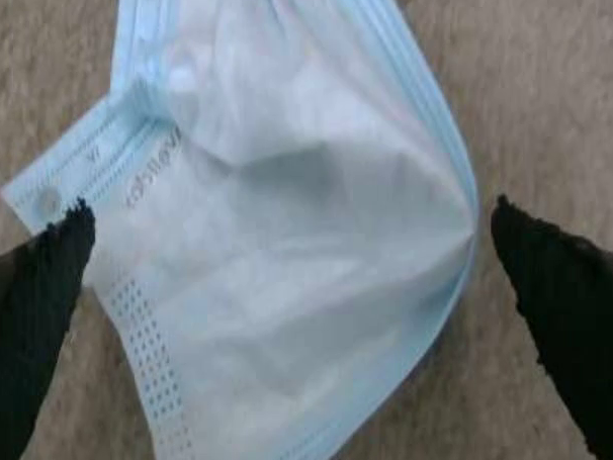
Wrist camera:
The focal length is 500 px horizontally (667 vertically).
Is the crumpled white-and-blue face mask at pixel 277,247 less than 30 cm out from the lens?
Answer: yes
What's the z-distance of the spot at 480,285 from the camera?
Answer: approximately 14.4 cm
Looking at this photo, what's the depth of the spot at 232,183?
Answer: approximately 13.5 cm
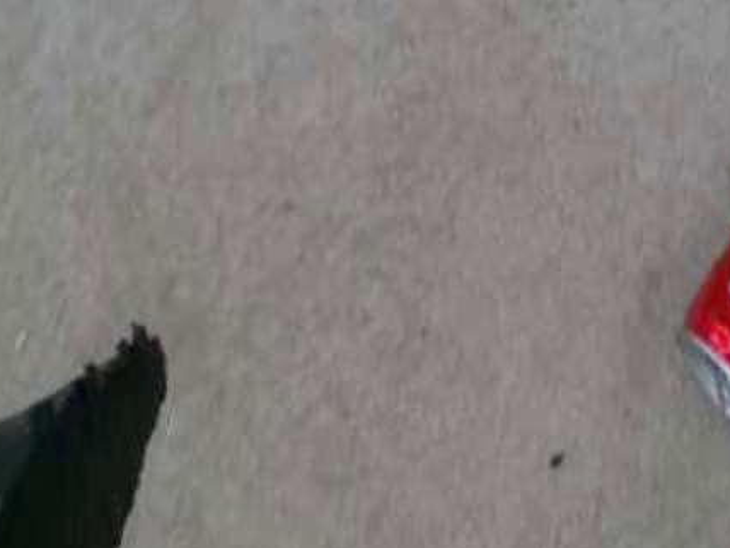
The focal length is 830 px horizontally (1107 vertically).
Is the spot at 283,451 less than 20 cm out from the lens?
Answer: no
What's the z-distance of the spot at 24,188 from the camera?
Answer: approximately 48.5 cm
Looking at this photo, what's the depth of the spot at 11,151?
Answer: approximately 49.7 cm
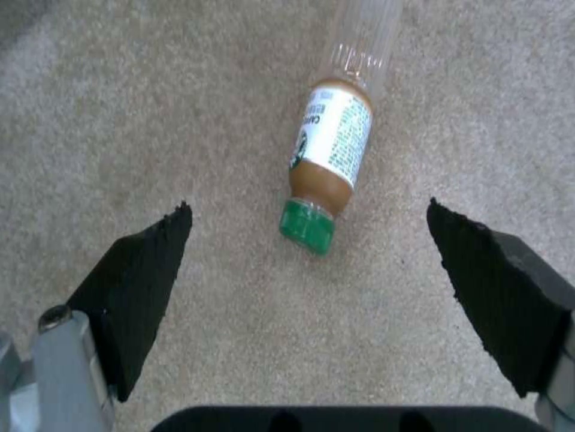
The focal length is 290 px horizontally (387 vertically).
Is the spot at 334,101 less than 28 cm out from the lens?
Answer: yes
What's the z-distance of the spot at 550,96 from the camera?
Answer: approximately 24.6 cm
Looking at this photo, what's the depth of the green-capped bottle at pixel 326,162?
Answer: approximately 20.7 cm
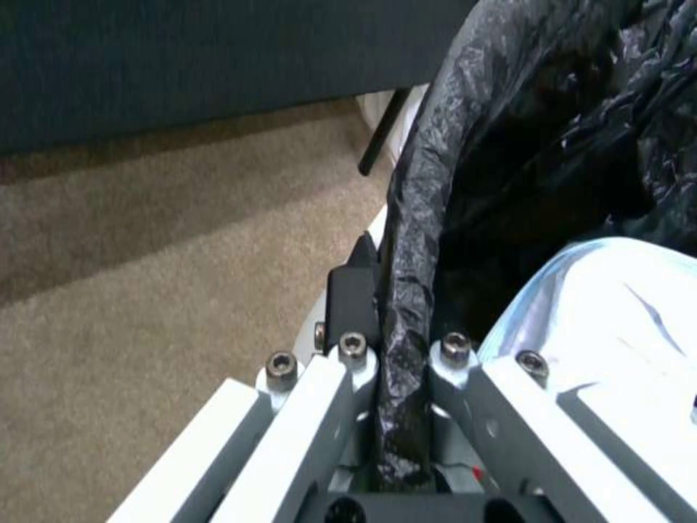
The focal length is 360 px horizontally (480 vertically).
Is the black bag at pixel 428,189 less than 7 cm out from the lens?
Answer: no
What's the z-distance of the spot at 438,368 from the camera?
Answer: approximately 8.9 cm
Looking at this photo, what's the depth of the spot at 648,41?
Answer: approximately 16.7 cm
